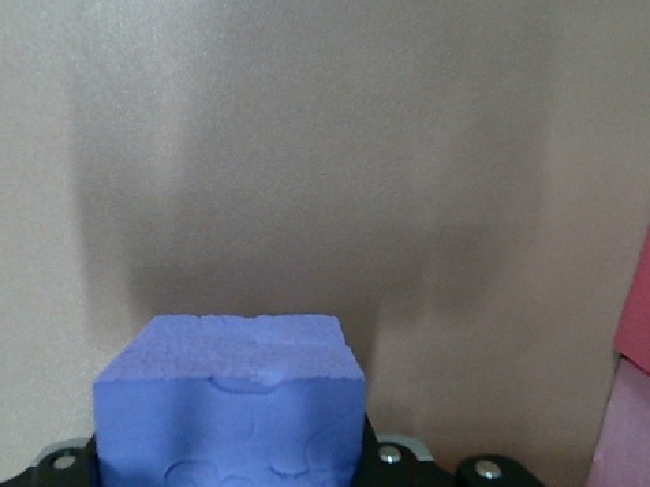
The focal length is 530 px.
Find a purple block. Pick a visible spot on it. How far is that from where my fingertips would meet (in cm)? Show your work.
Where the fingertips would meet: at (241, 401), depth ≈ 16.4 cm
Purple block: at (228, 418), depth ≈ 10.5 cm
Ahead = object depth - fingertip depth = 10.5 - 16.4 = -5.9 cm
Right of the fingertips ≈ 0.1 cm
Down from the fingertips ≈ -1.8 cm
Straight-line distance = √(ahead² + right² + down²) = √((-5.9)² + 0.1² + (-1.8)²) = 6.2 cm
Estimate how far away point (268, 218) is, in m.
0.164
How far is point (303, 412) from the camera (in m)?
0.105
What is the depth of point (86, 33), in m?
0.154
